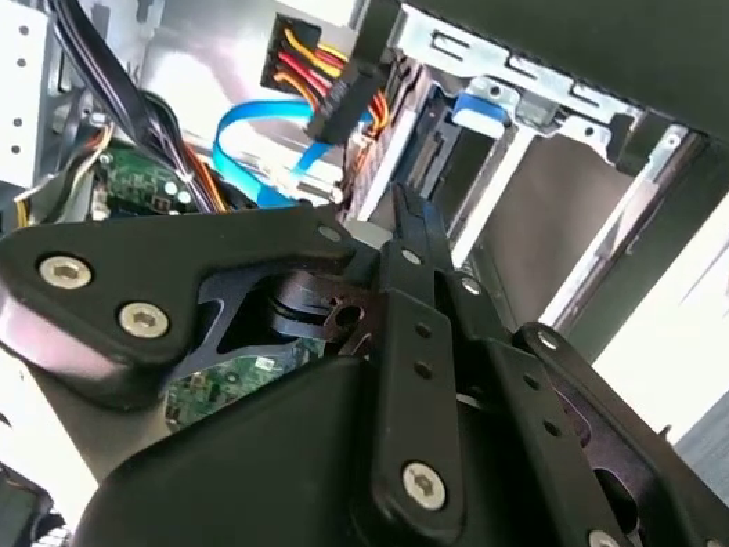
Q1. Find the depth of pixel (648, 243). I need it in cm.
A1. 18.5 cm

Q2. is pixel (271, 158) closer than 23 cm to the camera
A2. No

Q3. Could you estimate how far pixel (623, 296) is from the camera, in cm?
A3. 19.6 cm

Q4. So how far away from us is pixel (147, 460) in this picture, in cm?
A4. 6.2 cm

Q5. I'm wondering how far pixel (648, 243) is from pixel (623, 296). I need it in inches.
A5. 0.9 in

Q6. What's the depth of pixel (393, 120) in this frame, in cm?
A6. 22.5 cm

